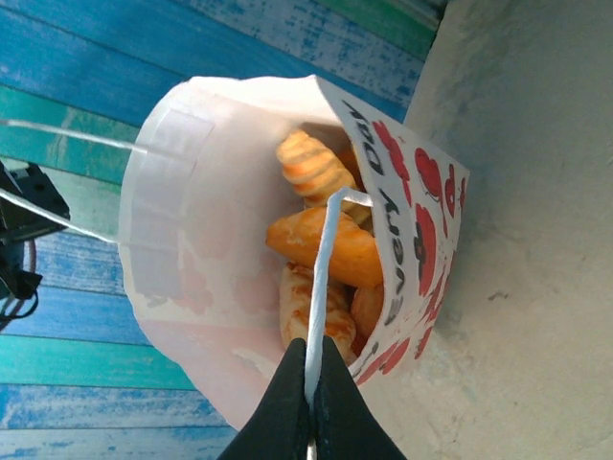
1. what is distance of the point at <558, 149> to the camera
34.3 cm, roughly.
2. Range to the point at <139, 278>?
I'd estimate 27.4 cm.
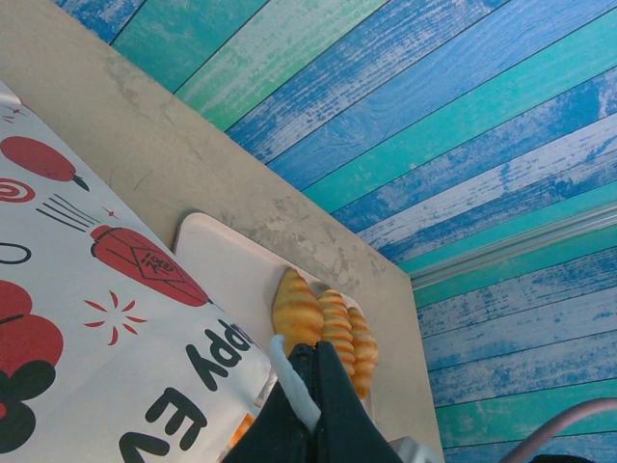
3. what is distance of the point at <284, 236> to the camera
59.7 cm, roughly.
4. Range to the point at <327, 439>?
I'd estimate 5.5 cm.
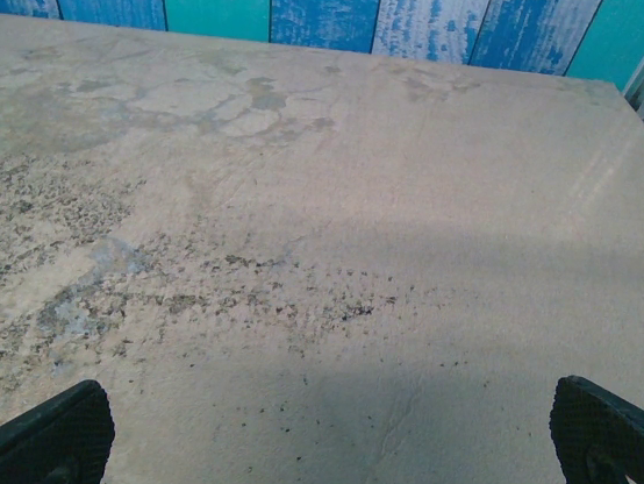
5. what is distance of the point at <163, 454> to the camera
16.4 cm, roughly.
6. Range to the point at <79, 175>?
I'd estimate 26.0 cm.
